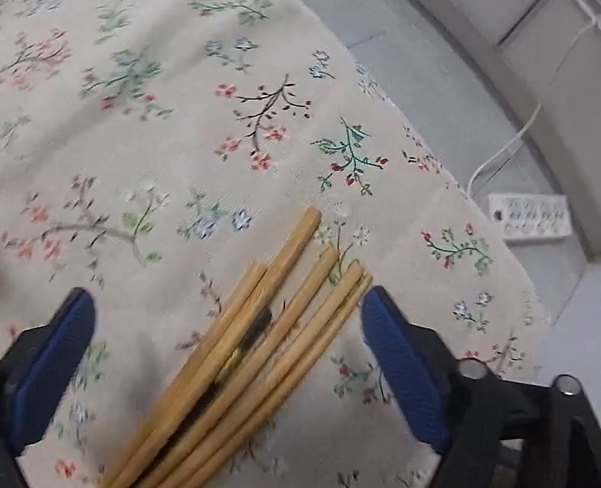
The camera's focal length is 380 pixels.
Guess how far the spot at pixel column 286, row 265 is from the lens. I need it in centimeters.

17.9 cm

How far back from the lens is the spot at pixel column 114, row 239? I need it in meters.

0.165 m

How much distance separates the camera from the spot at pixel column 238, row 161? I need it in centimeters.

18.5 cm

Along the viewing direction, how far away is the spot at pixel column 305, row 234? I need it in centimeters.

18.3 cm

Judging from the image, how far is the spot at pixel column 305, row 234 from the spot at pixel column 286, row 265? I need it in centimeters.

1.8 cm

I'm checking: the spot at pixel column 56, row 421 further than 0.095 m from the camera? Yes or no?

yes

